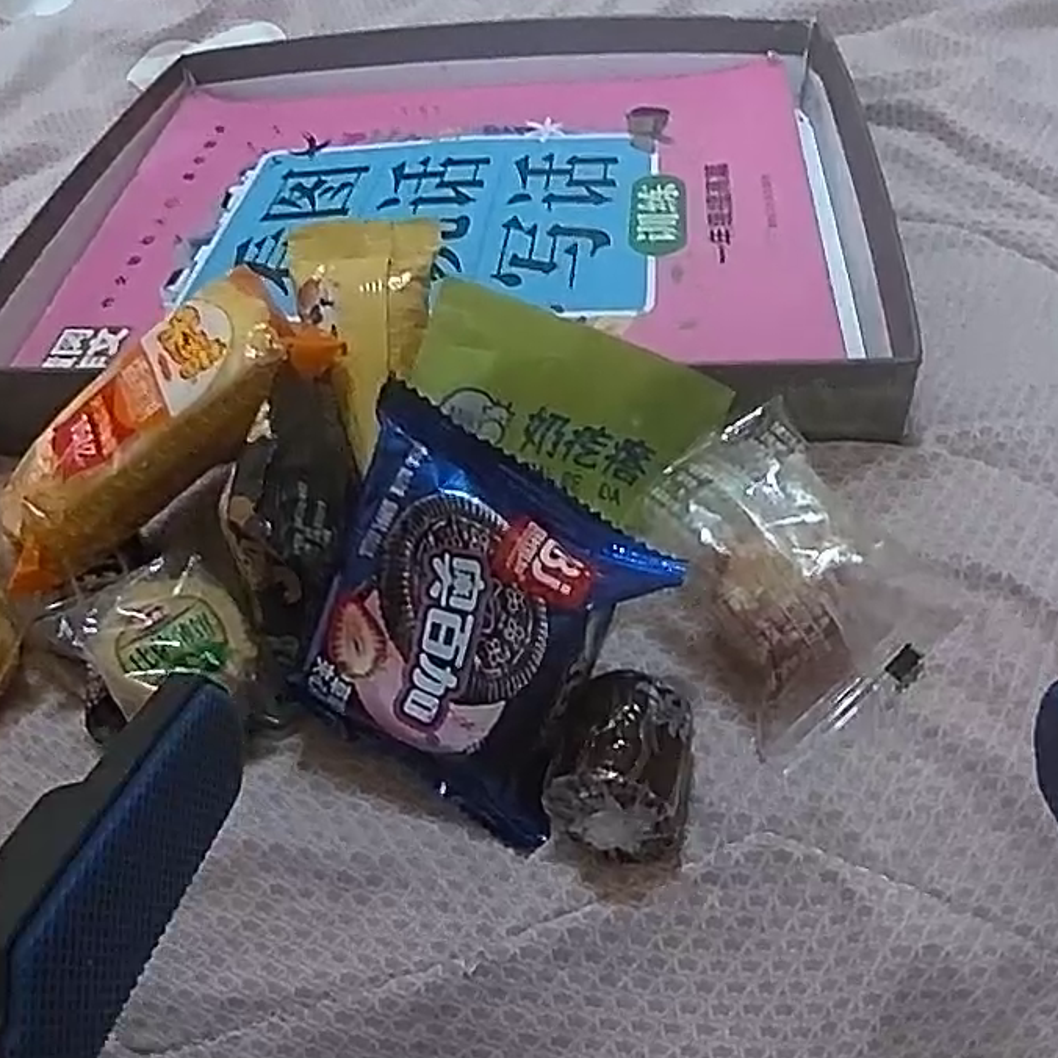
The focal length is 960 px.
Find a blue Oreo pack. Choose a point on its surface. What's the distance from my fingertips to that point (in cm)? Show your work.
Where the fingertips would meet: pixel (653, 665), depth ≈ 12.9 cm
Blue Oreo pack: pixel (478, 589), depth ≈ 18.2 cm
Forward = object depth - fingertip depth = 18.2 - 12.9 = 5.3 cm
Right of the fingertips ≈ -3.3 cm
Down from the fingertips ≈ 0.0 cm
Total distance = √(forward² + right² + down²) = √(5.3² + (-3.3)² + 0.0²) = 6.2 cm
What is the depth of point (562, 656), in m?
0.179
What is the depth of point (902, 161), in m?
0.353
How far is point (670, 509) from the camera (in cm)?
21.0
